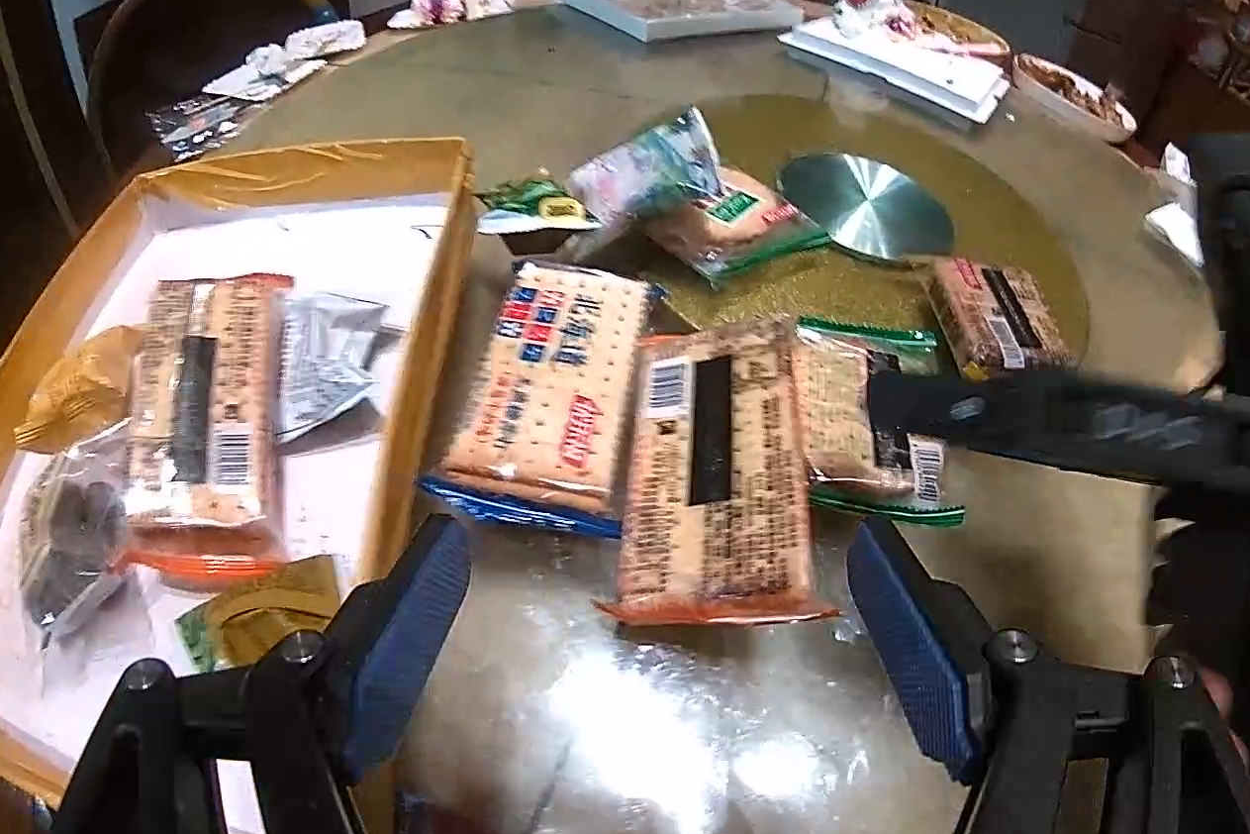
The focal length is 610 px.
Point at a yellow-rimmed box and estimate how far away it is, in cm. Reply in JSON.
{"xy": [429, 323], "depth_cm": 20.8}
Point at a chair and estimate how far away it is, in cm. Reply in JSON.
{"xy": [201, 25], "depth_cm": 100.4}
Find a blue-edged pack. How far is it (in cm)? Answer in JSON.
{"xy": [557, 382], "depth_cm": 21.4}
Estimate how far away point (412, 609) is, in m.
0.088
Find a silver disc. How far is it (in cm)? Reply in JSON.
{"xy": [863, 205], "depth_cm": 35.8}
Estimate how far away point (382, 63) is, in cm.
51.1
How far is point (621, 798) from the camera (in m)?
0.164
